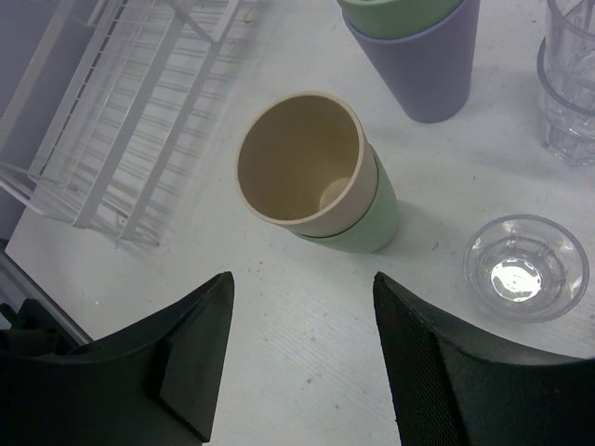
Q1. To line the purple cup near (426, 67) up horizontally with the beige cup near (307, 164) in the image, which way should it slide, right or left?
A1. left

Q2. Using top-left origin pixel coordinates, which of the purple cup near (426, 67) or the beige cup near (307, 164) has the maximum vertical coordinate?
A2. the beige cup

